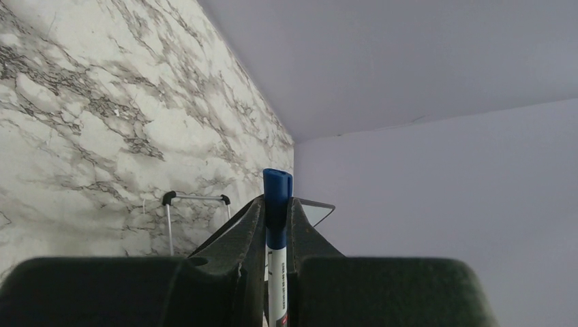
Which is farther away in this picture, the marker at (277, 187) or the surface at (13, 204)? The surface at (13, 204).
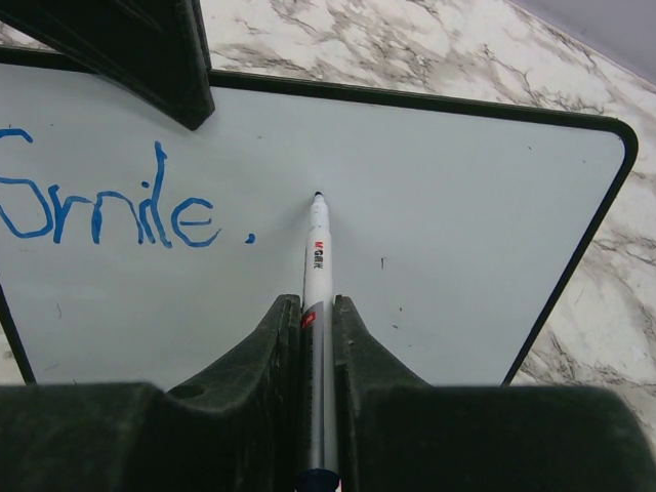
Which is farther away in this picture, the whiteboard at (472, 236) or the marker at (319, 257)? The whiteboard.
